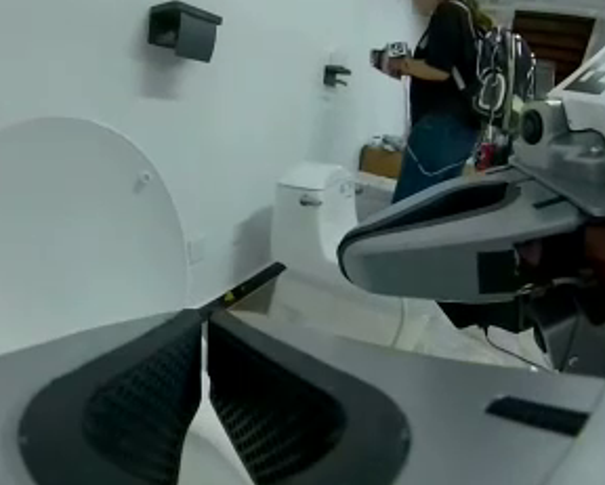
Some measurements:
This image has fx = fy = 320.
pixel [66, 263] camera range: 0.36 m
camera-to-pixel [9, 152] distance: 0.26 m
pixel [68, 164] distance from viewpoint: 0.33 m
